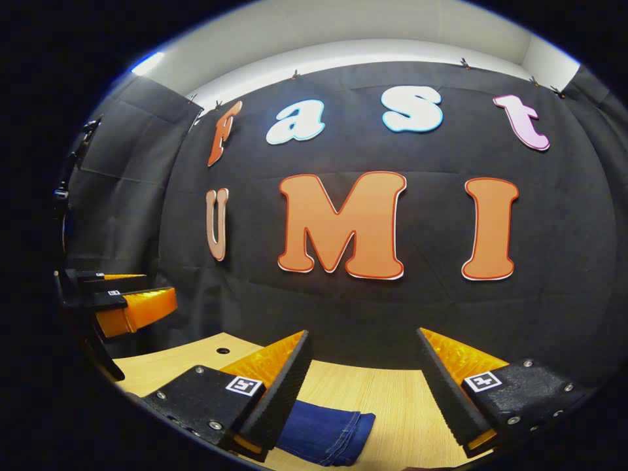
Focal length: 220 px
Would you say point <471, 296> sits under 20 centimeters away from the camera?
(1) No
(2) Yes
(1) No

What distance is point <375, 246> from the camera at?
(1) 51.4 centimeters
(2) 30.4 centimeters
(1) 51.4 centimeters

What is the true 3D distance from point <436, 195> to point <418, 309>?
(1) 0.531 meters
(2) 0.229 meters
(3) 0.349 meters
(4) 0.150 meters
(3) 0.349 meters

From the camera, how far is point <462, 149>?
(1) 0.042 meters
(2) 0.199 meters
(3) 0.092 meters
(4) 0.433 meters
(4) 0.433 meters

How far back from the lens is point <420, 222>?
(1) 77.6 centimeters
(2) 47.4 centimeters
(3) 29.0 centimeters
(2) 47.4 centimeters

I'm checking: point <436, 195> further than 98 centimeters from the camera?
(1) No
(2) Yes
(1) No

